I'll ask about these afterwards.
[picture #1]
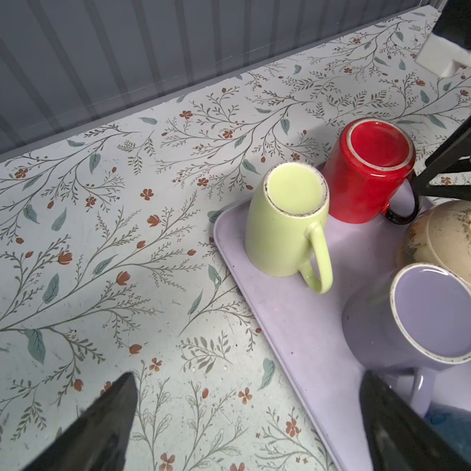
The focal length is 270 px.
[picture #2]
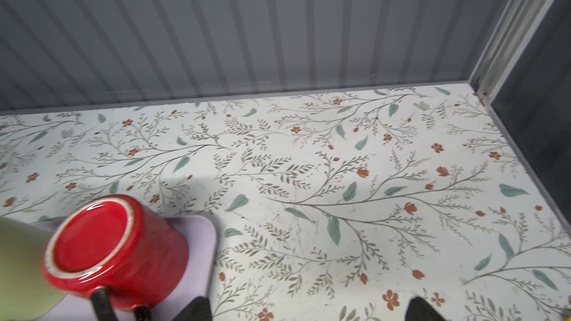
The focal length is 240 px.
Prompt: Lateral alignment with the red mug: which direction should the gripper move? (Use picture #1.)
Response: Right.

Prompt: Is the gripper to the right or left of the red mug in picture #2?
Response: Right.

